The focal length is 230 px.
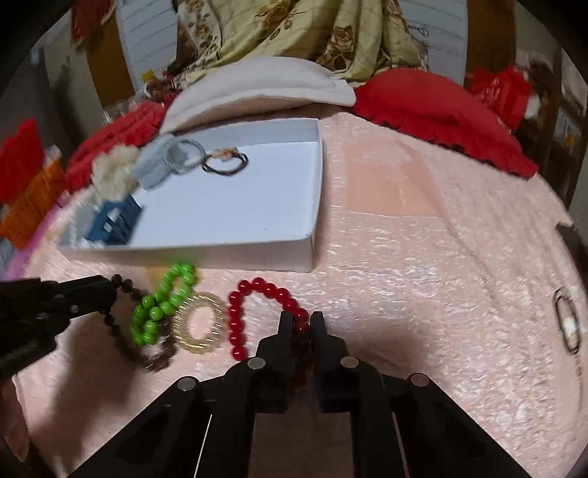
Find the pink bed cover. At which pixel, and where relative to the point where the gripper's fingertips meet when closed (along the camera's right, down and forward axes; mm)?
[423, 276], offset (86, -26, 9)

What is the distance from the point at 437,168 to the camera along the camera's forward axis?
0.216 meters

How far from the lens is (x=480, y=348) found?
101 millimetres

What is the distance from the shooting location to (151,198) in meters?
0.231

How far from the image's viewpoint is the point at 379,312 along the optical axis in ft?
0.420

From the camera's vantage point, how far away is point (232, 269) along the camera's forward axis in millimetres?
157

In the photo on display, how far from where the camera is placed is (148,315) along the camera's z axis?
5.11 inches

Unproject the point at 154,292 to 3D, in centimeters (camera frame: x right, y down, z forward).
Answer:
(-10.2, 2.3, 14.0)

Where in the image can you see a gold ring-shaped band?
(200, 324)

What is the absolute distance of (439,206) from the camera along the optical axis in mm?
176

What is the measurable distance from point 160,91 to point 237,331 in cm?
105.0

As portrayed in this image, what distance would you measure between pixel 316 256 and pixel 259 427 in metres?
0.115

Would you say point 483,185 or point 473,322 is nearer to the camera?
point 473,322

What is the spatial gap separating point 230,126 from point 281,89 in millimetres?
123

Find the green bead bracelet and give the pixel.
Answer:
[162,305]

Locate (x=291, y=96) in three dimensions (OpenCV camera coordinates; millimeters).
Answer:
(-6, -265, 295)

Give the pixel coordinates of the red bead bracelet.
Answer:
(258, 287)

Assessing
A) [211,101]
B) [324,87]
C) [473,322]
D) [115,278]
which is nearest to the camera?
[473,322]

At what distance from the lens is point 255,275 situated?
0.500 ft

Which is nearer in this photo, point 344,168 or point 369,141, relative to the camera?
point 344,168

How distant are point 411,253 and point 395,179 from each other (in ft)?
0.299
